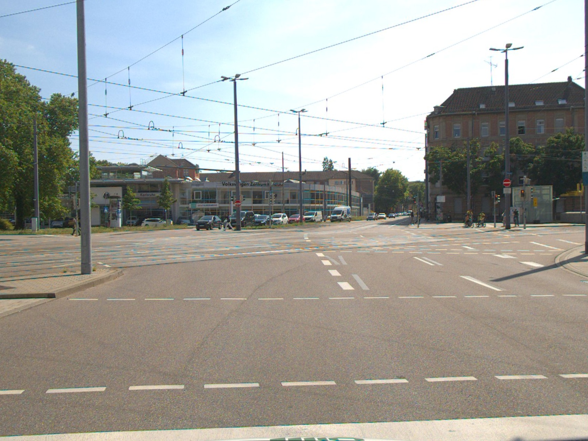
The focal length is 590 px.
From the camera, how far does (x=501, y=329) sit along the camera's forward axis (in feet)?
26.9

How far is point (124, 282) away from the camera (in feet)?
44.8

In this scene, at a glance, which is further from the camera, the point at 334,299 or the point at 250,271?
the point at 250,271

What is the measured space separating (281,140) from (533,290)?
75.8ft

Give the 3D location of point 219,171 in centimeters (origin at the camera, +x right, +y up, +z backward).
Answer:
(-699, 444, -5601)

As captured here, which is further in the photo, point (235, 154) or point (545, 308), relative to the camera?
point (235, 154)

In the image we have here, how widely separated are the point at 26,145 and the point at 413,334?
66.2 metres

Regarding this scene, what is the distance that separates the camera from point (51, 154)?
71.2 metres

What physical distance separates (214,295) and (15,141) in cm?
6148

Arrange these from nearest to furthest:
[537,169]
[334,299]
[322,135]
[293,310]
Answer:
[293,310] < [334,299] < [322,135] < [537,169]

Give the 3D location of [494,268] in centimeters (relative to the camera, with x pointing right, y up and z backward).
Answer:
(600, -136, -1787)

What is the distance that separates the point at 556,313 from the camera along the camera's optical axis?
9.78 metres

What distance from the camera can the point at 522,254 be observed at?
22.7 metres

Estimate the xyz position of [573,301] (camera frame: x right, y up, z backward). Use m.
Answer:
(5.16, -1.43, -11.06)

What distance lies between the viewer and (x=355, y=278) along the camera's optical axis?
597 inches

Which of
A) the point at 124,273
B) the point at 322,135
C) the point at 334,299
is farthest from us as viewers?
the point at 322,135

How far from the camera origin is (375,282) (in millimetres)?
14215

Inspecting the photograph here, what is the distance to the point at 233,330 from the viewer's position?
26.9 feet

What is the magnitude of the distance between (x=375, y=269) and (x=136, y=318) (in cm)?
969

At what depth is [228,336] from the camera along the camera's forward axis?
24.9 ft

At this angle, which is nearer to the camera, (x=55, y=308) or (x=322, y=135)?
(x=55, y=308)

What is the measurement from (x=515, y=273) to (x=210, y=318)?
10.4 m

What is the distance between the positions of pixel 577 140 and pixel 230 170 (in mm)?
48415
